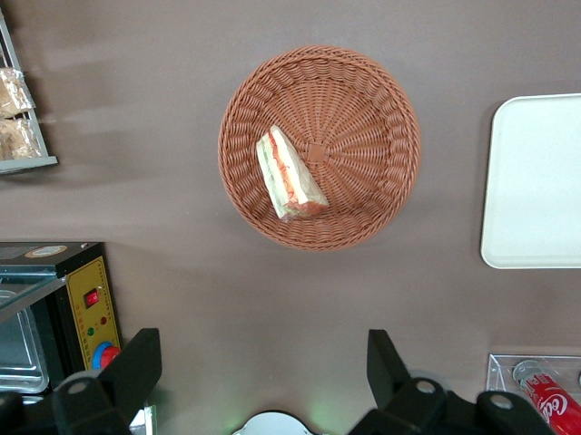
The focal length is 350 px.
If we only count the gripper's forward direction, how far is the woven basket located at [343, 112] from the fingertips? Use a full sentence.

Only counting the approach direction, the woven basket located at [343, 112] is forward of the fingertip plane by 15.4 in.

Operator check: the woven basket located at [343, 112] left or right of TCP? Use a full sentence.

From the hand's current position, the woven basket located at [343, 112] is to the right.

